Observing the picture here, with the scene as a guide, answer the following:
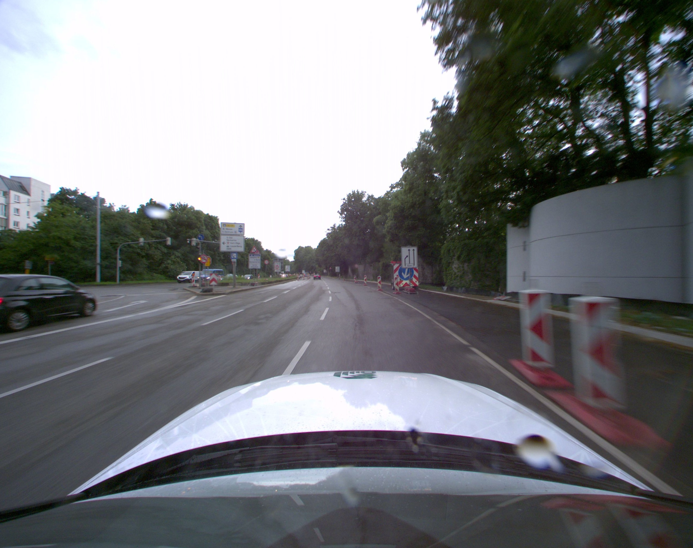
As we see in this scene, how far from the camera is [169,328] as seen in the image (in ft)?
23.2

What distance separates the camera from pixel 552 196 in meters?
10.9

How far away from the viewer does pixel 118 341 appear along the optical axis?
18.6 feet

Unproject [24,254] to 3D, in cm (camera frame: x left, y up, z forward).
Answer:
(4209, 227, 3339)

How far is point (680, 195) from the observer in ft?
25.3

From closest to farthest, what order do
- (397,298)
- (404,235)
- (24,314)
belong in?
1. (24,314)
2. (397,298)
3. (404,235)

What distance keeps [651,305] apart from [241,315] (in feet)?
42.3

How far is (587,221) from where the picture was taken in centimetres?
894

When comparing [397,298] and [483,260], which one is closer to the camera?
[397,298]

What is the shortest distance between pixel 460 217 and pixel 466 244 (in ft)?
12.8

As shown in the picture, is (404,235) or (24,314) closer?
(24,314)

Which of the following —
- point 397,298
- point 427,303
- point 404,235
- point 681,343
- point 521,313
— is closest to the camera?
point 521,313

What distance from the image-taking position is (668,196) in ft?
25.6

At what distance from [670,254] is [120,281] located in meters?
53.0

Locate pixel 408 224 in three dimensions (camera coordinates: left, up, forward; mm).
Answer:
(-6154, 5165, 28124)

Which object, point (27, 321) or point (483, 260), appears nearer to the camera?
point (27, 321)

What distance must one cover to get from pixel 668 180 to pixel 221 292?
2125cm

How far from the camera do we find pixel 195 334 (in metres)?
6.50

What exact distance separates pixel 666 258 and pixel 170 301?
19685 mm

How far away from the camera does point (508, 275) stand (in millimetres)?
14277

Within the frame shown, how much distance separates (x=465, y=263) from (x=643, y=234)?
41.9 feet

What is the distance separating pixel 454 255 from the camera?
2163 centimetres

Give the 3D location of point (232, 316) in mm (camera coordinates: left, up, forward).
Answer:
(4145, -1521, 9018)
